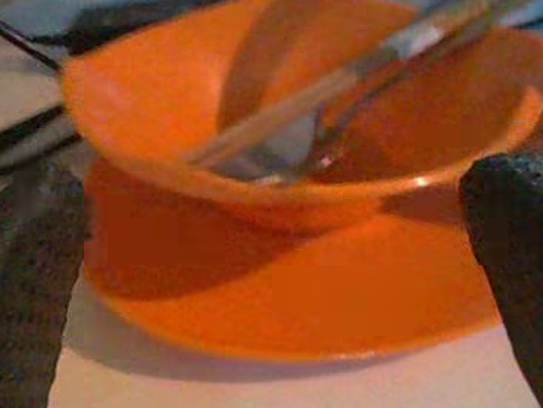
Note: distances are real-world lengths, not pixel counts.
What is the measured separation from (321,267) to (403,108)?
0.09m

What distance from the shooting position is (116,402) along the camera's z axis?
19.2cm

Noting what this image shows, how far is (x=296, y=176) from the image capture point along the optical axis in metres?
0.26

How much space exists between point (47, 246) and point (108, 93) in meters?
0.18

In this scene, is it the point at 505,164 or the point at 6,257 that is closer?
the point at 6,257

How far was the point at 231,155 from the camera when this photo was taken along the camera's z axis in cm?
24.0

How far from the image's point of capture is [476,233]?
0.330 feet

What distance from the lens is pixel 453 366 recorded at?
0.20m

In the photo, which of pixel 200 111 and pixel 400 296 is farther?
pixel 200 111

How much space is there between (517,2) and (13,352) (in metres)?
0.27

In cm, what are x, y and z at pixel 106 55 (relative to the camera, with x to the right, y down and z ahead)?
(-7.6, -6.9, 26.6)

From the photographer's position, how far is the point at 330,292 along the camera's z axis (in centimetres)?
22.1

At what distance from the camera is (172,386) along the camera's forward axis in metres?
0.20

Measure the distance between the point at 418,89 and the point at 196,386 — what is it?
0.520 feet

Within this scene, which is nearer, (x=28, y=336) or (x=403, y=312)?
(x=28, y=336)

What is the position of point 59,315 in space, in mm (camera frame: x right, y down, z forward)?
(-31, 16, 87)

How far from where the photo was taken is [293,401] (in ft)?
0.63

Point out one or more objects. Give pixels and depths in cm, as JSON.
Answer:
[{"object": "orange bowl", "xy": [194, 111], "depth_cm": 28.4}, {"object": "orange plate", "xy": [342, 295], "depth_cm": 21.9}]
